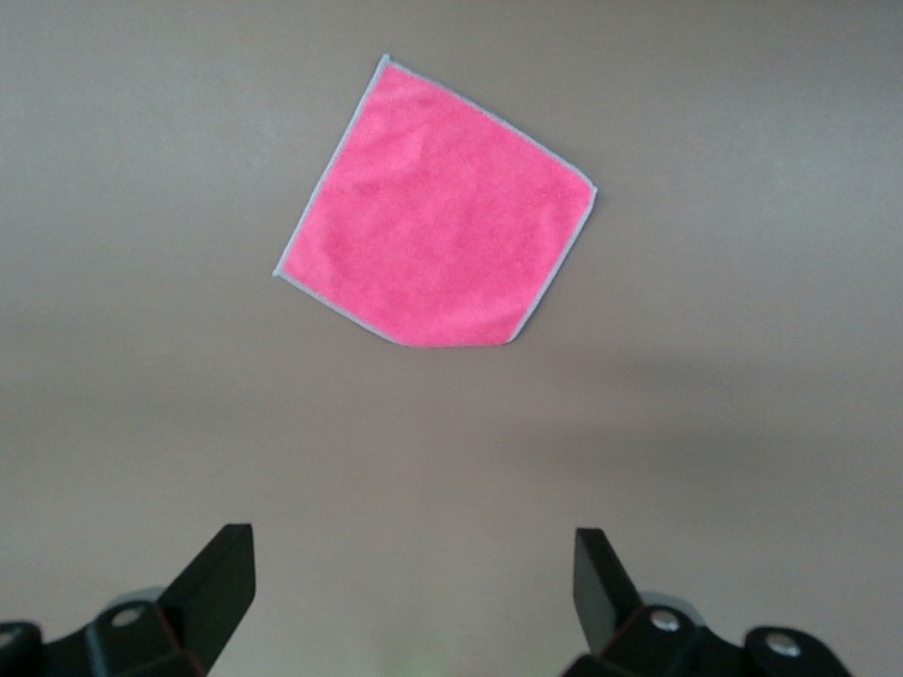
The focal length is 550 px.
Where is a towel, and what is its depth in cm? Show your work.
Location: (440, 224)
Edges: (328, 165), (547, 285)
Span in the image = sqrt((547 - 328)^2 + (285 - 165)^2) = 250 px
Actual span: about 24.2 cm
Distance = focal length * actual span / span in the image = 550 * 24.2 / 250 = 53.2 cm
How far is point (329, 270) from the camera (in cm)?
54.3
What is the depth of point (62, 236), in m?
0.542
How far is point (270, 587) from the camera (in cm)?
62.0
